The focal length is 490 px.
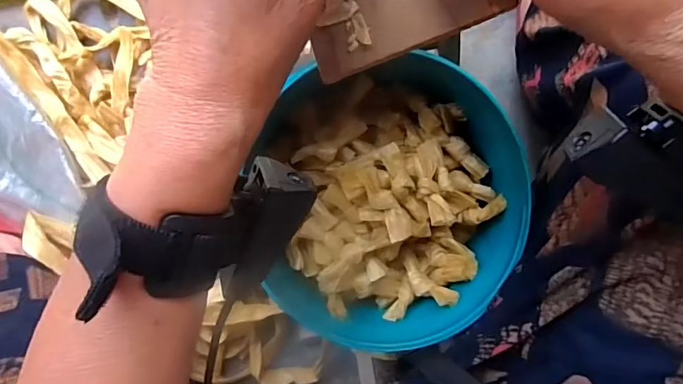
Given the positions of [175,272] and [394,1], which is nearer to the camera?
[175,272]

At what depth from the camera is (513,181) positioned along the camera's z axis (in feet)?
1.488

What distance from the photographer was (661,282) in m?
0.306

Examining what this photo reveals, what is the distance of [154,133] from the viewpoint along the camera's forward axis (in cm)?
17.9

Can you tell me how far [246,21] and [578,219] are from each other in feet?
0.884

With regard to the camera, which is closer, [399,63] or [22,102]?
[399,63]

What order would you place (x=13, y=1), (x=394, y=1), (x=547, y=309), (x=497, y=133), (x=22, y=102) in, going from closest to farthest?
(x=394, y=1) < (x=547, y=309) < (x=497, y=133) < (x=22, y=102) < (x=13, y=1)

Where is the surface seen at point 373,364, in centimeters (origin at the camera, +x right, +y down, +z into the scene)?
(4.2, 22.7, 64.1)

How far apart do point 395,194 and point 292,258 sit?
0.124 meters

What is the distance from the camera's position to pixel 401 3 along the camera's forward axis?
0.764ft

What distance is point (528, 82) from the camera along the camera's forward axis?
1.799ft

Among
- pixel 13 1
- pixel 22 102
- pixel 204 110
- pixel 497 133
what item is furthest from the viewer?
pixel 13 1

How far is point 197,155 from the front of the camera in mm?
176

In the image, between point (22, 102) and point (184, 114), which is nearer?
point (184, 114)

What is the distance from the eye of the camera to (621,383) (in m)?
0.324

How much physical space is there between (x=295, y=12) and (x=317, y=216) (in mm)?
333

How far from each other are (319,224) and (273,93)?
322 mm

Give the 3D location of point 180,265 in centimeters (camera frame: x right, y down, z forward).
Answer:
(-6.3, 2.9, 19.1)

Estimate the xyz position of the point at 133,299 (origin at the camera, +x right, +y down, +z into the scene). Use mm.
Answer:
(-81, 42, 190)

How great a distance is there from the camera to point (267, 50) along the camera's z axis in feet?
0.569

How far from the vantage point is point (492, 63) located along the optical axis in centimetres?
68.4

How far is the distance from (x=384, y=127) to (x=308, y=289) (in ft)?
0.608

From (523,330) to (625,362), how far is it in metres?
0.065
